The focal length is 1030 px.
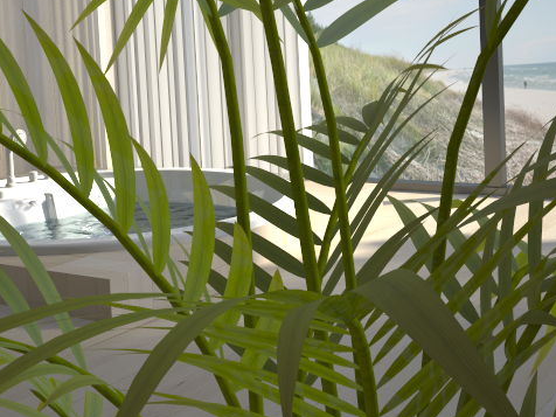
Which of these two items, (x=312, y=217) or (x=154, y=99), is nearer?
(x=312, y=217)

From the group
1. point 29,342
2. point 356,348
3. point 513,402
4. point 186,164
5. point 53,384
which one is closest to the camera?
point 356,348

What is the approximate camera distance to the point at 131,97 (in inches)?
211

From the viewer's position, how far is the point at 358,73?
14281 mm

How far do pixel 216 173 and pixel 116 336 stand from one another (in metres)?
1.83

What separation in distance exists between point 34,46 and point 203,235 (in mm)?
4655

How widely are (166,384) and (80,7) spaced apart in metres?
3.29

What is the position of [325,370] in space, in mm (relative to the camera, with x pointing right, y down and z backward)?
(21, 73, -482)

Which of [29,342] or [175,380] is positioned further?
[29,342]

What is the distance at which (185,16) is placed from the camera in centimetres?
508

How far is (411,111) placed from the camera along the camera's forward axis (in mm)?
14430

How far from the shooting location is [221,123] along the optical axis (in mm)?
5127

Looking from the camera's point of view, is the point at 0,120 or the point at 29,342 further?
the point at 29,342

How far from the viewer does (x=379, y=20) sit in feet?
46.5

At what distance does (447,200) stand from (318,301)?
295 millimetres

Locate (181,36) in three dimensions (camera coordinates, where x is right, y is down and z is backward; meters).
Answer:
(-0.48, -0.86, -5.14)

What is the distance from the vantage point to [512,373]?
1.85 ft

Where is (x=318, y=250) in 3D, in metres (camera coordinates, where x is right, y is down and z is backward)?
(0.14, 0.14, -3.64)

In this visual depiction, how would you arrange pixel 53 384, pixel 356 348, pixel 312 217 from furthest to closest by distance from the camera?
pixel 312 217, pixel 53 384, pixel 356 348

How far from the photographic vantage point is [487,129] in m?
4.49

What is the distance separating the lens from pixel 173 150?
17.2ft

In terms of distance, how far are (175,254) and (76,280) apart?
0.34 metres

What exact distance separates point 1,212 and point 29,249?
359cm
